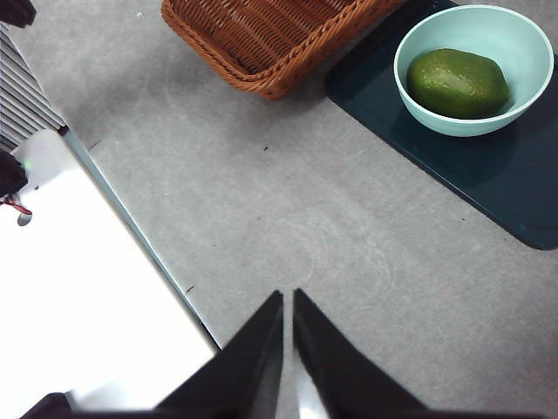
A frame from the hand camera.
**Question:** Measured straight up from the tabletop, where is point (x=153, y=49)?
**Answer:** It's 0.0 cm up.

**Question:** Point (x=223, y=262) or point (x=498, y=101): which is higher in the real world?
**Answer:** It's point (x=498, y=101).

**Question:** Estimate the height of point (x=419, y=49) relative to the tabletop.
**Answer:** Its height is 4.2 cm.

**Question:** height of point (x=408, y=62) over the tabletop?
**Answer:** It's 4.2 cm up.

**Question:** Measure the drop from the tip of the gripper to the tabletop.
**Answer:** I'd estimate 21.2 cm.

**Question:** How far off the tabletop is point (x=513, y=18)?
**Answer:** It's 5.9 cm up.

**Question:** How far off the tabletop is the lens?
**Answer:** It's 33.4 cm up.

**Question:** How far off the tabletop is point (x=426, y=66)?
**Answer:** Its height is 5.4 cm.

